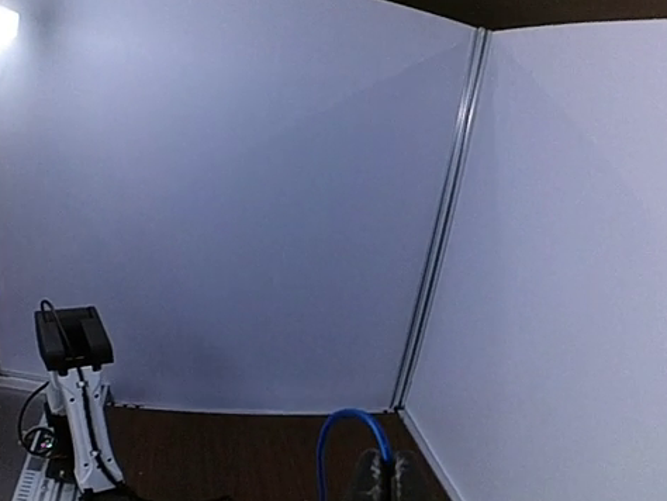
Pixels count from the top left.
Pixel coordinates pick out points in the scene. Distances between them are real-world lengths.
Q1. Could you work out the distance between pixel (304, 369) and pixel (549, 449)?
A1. 59.9cm

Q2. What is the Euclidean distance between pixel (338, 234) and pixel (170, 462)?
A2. 58.9cm

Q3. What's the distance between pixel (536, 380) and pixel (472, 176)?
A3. 45.0cm

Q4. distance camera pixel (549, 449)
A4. 67.4cm

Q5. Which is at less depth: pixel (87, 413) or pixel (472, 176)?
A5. Pixel (87, 413)

